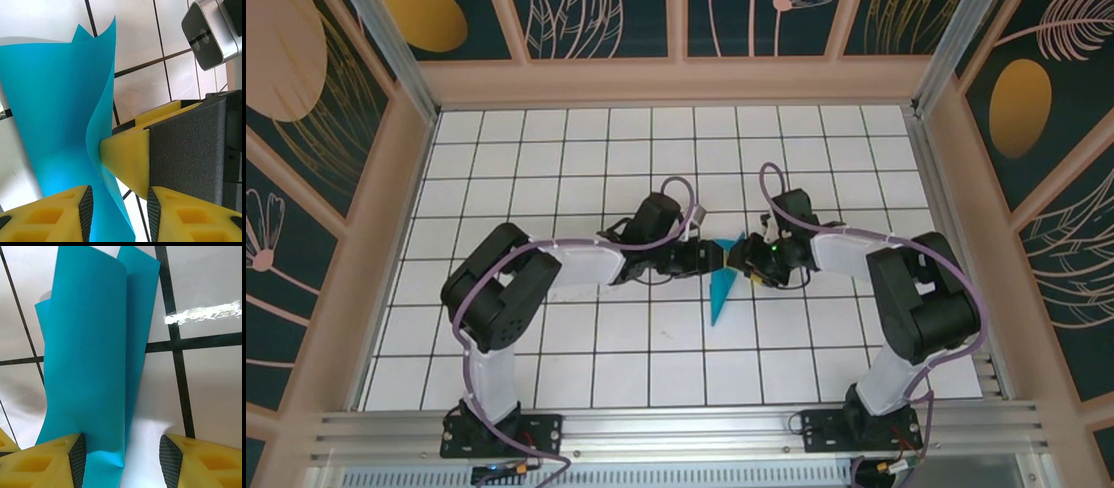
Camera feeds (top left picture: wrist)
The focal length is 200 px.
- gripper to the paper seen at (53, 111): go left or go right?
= left
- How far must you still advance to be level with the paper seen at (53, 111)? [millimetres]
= 41
